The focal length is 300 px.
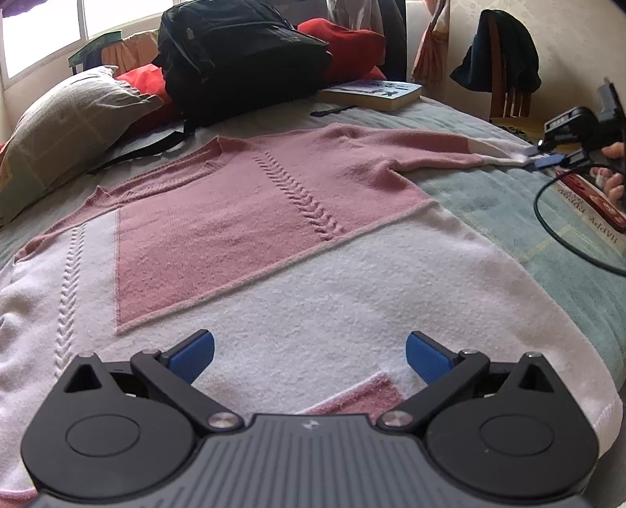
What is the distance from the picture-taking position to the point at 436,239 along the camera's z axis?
22.0 centimetres

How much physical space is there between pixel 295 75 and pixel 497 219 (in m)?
0.500

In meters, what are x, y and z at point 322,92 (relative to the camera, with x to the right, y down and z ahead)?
(0.023, -0.384, 0.632)

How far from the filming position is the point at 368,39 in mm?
733

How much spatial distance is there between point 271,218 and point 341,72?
729 mm

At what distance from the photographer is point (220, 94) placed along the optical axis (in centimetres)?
47.5

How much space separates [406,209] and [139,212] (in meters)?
0.269

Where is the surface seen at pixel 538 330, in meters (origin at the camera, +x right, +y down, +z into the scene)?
(0.154, 0.051, 0.154)

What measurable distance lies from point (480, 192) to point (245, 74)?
44.4 centimetres

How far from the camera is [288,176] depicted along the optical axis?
30.5cm

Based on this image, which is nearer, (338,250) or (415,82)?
(338,250)

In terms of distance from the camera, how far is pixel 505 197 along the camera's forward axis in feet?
0.962

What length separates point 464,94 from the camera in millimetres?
1468

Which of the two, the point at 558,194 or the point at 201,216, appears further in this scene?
the point at 558,194

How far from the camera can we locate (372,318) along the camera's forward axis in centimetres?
17.1

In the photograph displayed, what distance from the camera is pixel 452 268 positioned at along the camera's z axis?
19.6 cm

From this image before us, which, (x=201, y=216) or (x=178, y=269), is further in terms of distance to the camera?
(x=201, y=216)

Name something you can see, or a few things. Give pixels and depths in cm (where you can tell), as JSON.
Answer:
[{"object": "black backpack", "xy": [238, 56], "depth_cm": 43.8}, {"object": "black cable", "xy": [577, 253]}, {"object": "wooden chair", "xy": [496, 75], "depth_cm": 85.0}, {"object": "book", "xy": [372, 93], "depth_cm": 59.4}, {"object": "pillow", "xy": [68, 130]}]
